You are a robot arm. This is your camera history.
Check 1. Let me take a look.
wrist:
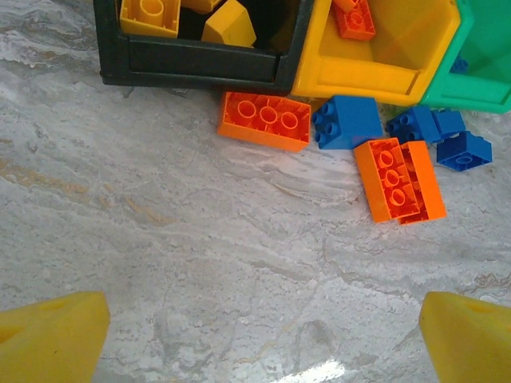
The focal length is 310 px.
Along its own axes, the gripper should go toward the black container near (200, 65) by 0.039 meters to the left and 0.060 meters up.
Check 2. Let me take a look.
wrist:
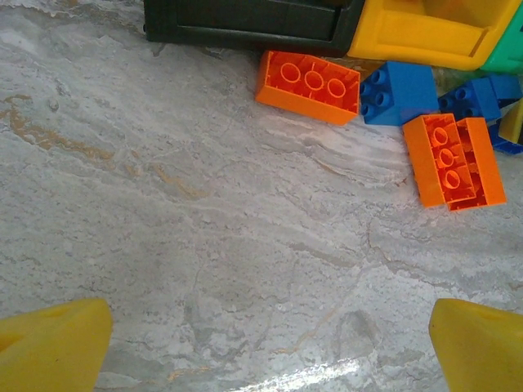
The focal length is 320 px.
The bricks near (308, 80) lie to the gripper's right.
